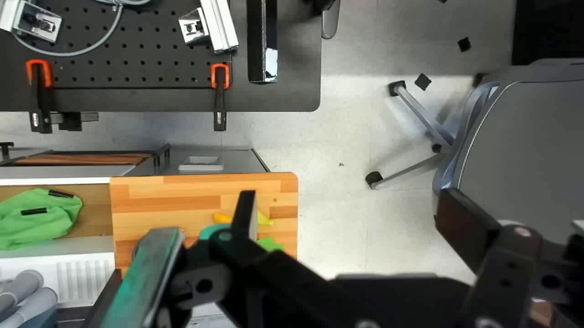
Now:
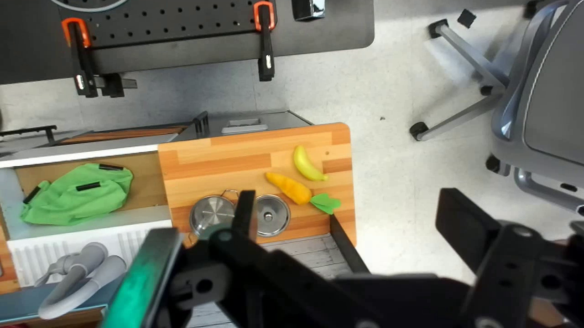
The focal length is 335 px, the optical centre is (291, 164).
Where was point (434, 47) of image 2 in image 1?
[392, 104]
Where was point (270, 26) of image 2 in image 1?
[224, 86]
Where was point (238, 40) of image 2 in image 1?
[194, 95]
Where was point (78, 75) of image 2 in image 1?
[34, 113]
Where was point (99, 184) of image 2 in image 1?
[46, 210]
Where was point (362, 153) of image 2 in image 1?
[320, 196]
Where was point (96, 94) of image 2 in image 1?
[50, 131]
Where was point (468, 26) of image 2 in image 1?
[423, 89]
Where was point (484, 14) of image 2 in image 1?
[438, 79]
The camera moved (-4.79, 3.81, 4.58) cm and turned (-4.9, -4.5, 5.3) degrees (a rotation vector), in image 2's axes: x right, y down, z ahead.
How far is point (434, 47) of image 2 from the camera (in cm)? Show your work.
In image 1: (392, 104)
Lens distortion: small
Without the rotation = (392, 104) rotated by (4.9, 4.5, -5.3) degrees = (416, 61)
Disparity in x = 416 - 434 = -18 px
Pixels from centre = 416 - 291 = 125 px
Depth = (focal length * move right - pixels from centre * move ahead) / disparity = (335 * (-4.79) - 125 * 4.58) / (-18) = (-1604.65 - 572.5) / (-18) = -2177.15 / (-18) = 121.0 cm
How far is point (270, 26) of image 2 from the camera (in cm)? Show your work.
In image 1: (224, 86)
Lens distortion: small
Without the rotation = (224, 86) rotated by (4.9, 4.5, -5.3) degrees = (241, 62)
Disparity in y = 62 - 26 = 36 px
Pixels from centre = 62 - 164 = -102 px
Depth = (focal length * move down - pixels from centre * move ahead) / disparity = (335 * 3.81 - (-102) * 4.58) / 36 = (1276.35 - (-467.16)) / 36 = 1743.51 / 36 = 48.4 cm
